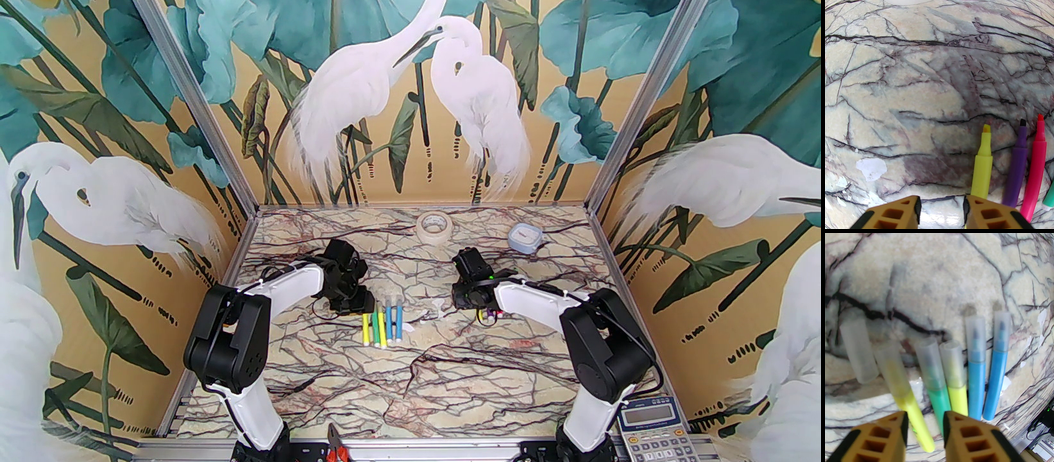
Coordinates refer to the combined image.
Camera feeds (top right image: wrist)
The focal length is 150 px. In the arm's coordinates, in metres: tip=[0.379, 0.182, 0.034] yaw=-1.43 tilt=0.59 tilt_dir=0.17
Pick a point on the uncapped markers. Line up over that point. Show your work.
Uncapped markers: at (1021, 161)
Going straight down, the gripper lands at: (947, 176)
Offset right in the image: about 0.063 m
Offset up in the image: about 0.012 m
Image right, in the arm's axes = (cos(yaw), sin(yaw)) = (cos(-1.43), sin(-1.43)) = (0.140, -0.990)
Image up, in the arm's axes = (-sin(yaw), cos(yaw)) = (0.990, 0.140)
Move = offset right * image right + offset up * image up = 0.063 * (0.140, -0.990) + 0.012 * (0.990, 0.140) = (0.021, -0.061) m
Goal = tip + move = (0.379, 0.182) + (0.021, -0.061) = (0.400, 0.121) m
Distance to move = sqrt(0.021^2 + (-0.061)^2) = 0.065 m
Lined up already (within 0.02 m)? 0.065 >= 0.02, so no
